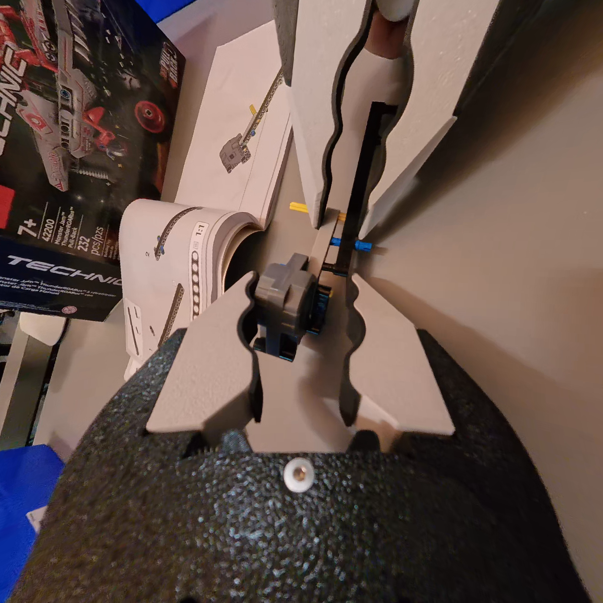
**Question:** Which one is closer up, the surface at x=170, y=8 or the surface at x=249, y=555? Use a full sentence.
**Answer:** Between the surface at x=170, y=8 and the surface at x=249, y=555, the one that comes first in depth is the surface at x=249, y=555.

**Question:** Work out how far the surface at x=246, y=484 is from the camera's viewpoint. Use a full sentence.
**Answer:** The surface at x=246, y=484 sits 0.049 metres from the camera.

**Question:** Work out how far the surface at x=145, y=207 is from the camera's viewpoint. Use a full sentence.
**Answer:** The surface at x=145, y=207 has a depth from the camera of 0.214 metres.

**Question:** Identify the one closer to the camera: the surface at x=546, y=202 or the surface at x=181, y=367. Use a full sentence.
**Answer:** Measured from the camera, the closer of the surface at x=546, y=202 and the surface at x=181, y=367 is the surface at x=181, y=367.

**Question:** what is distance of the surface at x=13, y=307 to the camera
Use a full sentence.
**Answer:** The distance between the camera and the surface at x=13, y=307 comes out to 0.229 metres.

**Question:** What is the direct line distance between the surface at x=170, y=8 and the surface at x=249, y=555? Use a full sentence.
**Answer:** The segment joining the surface at x=170, y=8 and the surface at x=249, y=555 has a length of 0.535 metres.

